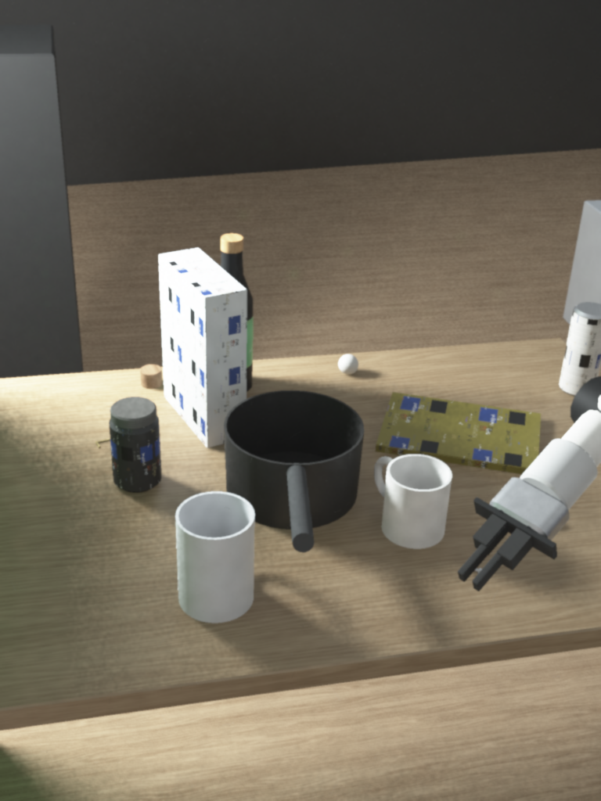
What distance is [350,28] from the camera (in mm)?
4578

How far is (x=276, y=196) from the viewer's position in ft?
14.761

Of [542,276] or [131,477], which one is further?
[542,276]

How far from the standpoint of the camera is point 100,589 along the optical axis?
43.13 inches

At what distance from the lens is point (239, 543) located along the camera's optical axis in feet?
3.332

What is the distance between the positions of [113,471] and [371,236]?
3020 millimetres

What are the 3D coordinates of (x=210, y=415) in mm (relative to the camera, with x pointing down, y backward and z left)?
(20, -1318, 117)

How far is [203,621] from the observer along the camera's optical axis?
3.469ft

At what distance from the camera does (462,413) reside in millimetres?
1419

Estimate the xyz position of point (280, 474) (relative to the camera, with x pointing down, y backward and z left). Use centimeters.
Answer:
(8.5, -115.5, 2.3)

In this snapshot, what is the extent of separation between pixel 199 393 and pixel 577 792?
1.074 meters

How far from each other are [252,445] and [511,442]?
1.152ft

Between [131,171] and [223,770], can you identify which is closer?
[223,770]

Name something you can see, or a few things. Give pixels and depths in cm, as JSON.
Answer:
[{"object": "can", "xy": [582, 348], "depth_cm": 144.9}, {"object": "cylinder", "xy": [151, 376], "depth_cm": 145.9}]

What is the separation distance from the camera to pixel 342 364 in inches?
59.53

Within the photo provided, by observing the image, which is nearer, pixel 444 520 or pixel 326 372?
pixel 444 520

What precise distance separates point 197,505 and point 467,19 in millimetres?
4226

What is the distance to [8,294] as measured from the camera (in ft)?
7.236
